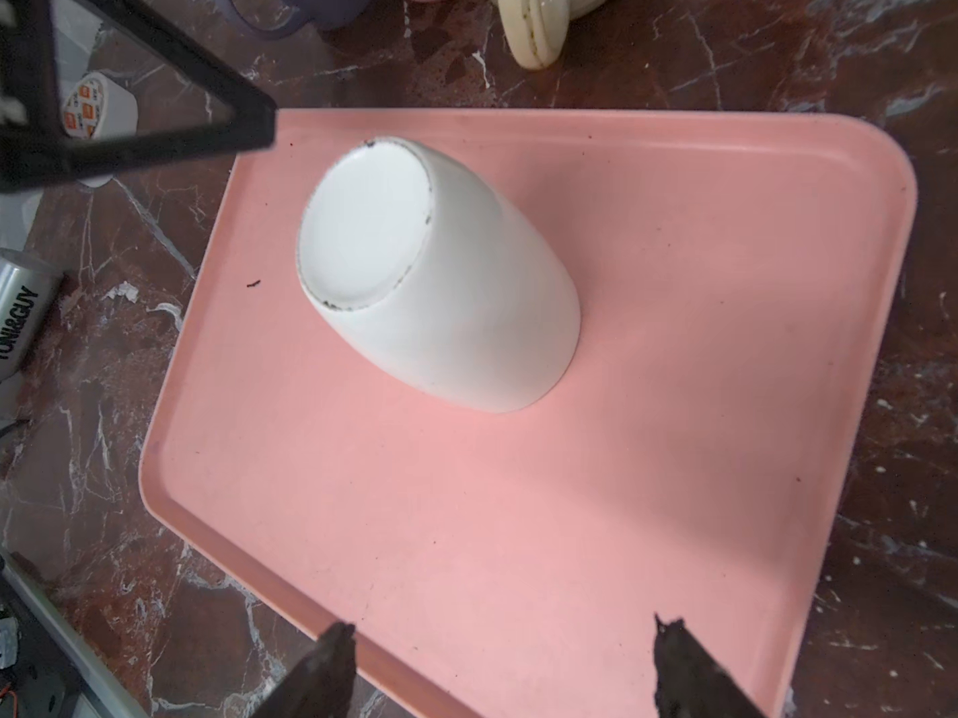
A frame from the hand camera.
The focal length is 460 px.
Do we move right or left to line up with the white mug @ [437, 282]?
=> left
how far forward must the claw go to be level with the pink tray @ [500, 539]
I need it in centimetres.
=> 9.6 centimeters
To aim at the purple mug @ [321, 4], must I shift up or down in what my camera sees?
=> up
What is the vertical displacement of the white mug @ [437, 282] from the gripper axis in the gripper's frame? I need it in centimetres.
=> 5.3 centimeters up
Distance the end effector must still advance to draw even with the white mug @ [437, 282]? I need it in centimetres.
=> 6.7 centimeters
